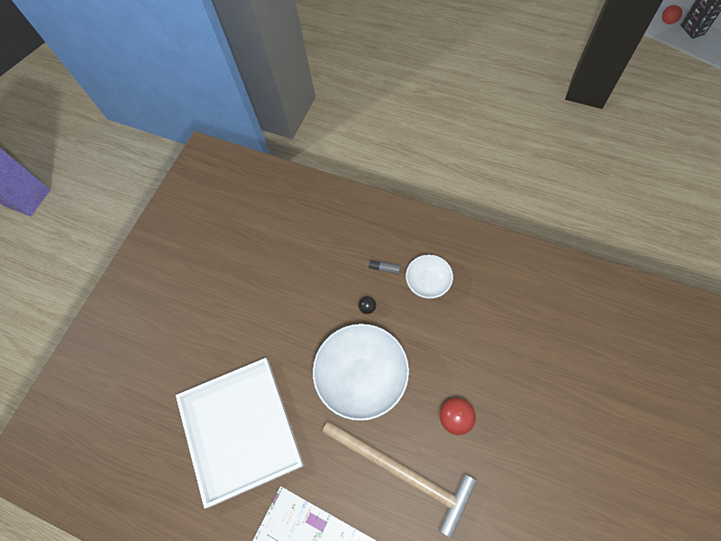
[request] hey which is further back, the bowl at (429, 276) or the hammer at (411, 478)
[reply] the bowl
[request] What's the depth of the ball at (367, 305) in this frame? Give it in centimeters.
[reply] 107.2 centimetres
[request] Guess how far the point at (371, 372) is from the lens. Give it in centimeters.
[reply] 105.0 centimetres
